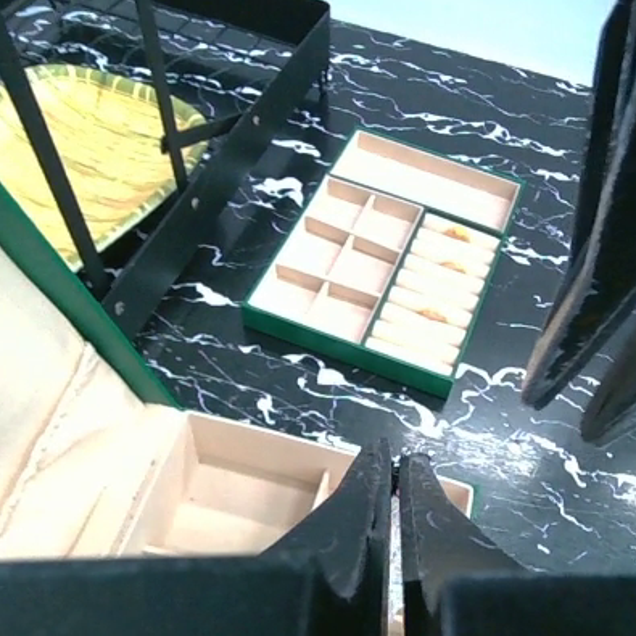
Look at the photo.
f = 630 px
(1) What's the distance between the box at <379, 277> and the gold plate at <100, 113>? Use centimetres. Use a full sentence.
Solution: The vector from the box at <379, 277> to the gold plate at <100, 113> has a length of 25 centimetres.
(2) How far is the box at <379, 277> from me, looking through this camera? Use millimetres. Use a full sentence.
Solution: Seen from the camera, the box at <379, 277> lies at a depth of 480 millimetres.
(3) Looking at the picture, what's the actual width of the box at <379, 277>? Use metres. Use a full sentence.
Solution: The estimated width of the box at <379, 277> is 0.16 metres.
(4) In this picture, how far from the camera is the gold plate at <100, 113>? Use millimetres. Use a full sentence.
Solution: From the lens, the gold plate at <100, 113> is about 485 millimetres away.
